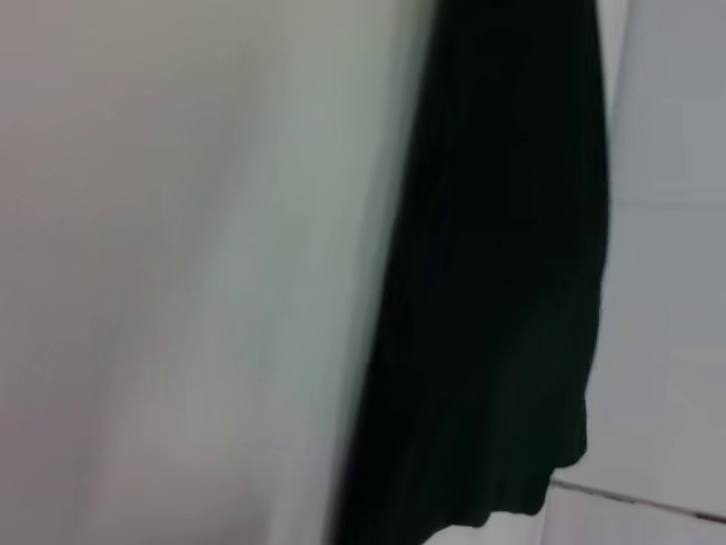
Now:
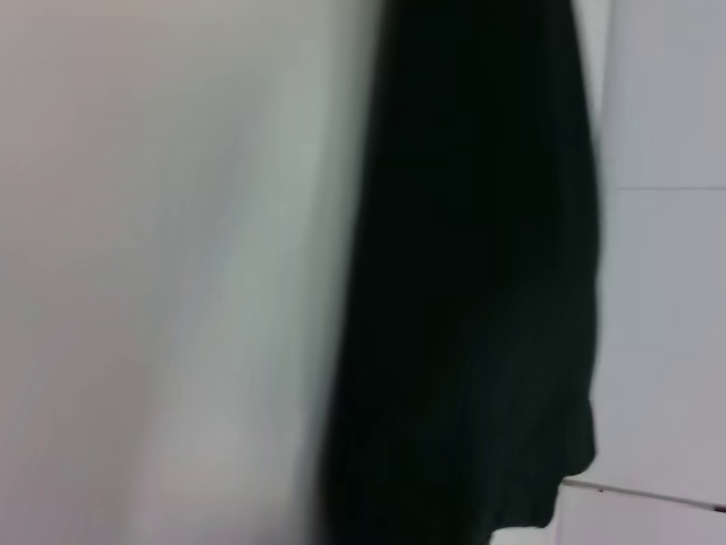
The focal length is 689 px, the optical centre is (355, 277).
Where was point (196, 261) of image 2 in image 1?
[280, 251]
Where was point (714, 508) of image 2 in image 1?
[696, 514]
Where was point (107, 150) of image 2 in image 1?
[230, 160]
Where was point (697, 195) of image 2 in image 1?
[698, 214]
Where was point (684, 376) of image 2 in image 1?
[675, 387]
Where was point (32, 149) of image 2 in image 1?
[185, 159]
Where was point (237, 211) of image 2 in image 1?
[311, 212]
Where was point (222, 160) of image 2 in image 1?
[304, 169]
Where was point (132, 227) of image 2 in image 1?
[241, 221]
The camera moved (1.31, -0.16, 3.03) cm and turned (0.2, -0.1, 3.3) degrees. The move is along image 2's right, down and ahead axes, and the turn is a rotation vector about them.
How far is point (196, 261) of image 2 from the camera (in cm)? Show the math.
Same point in image 1: (280, 251)
Lens distortion: small
Corrected for the turn = (280, 251) rotated by (-0.2, 0.1, -3.3) degrees = (280, 258)
Shift in x = 280 - 196 = 84 px
Pixels from centre = 280 - 355 = -75 px
Depth = (focal length · move right - pixels from centre · move ahead) / shift = (689 · 1.31 - (-75) · 3.03) / 84 = (902.59 - (-227.25)) / 84 = 1129.84 / 84 = 13.5 cm
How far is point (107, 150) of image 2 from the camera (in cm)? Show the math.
Same point in image 1: (230, 160)
Lens distortion: small
Corrected for the turn = (230, 160) rotated by (-0.2, 0.1, -3.3) degrees = (225, 170)
Shift in x = 225 - 107 = 118 px
Pixels from centre = 225 - 355 = -130 px
Depth = (focal length · move right - pixels from centre · move ahead) / shift = (689 · 1.31 - (-130) · 3.03) / 118 = (902.59 - (-393.9)) / 118 = 1296.49 / 118 = 11.0 cm
